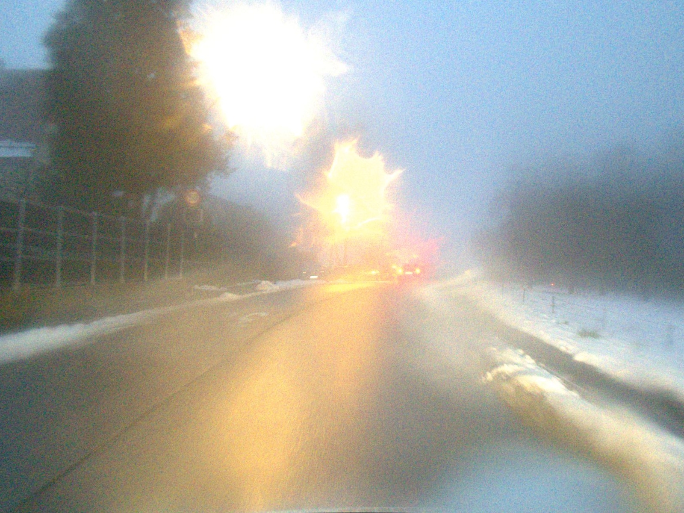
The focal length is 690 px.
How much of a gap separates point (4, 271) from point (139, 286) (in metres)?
6.96

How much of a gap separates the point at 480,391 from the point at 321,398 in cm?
183

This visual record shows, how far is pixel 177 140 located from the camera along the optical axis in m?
25.5

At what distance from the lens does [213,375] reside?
28.3 feet

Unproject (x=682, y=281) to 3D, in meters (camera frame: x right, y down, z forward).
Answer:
(18.11, 1.28, 36.29)

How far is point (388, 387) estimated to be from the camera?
25.9 ft

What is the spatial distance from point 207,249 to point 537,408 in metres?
27.2

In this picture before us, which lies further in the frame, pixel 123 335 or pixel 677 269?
pixel 677 269

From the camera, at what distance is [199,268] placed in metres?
31.6

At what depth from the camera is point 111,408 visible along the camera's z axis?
679 cm

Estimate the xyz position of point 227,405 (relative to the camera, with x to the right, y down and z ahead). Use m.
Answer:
(-1.16, 1.43, 7.03)

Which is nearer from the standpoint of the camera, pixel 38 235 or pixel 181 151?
pixel 38 235

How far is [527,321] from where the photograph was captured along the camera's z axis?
539 inches

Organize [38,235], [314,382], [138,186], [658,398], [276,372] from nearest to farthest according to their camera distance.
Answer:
1. [658,398]
2. [314,382]
3. [276,372]
4. [38,235]
5. [138,186]

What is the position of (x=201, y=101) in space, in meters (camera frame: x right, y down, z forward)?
(-5.33, -5.60, 26.29)

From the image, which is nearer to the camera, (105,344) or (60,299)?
(105,344)

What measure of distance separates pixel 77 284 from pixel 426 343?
9903 mm

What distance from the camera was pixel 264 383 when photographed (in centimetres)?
814

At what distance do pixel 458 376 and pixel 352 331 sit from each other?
17.6 ft

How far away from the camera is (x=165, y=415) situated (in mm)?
6580

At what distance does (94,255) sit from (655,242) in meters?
32.1

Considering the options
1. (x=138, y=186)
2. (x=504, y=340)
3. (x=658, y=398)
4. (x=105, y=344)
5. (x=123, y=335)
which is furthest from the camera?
(x=138, y=186)

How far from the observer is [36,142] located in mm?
32659
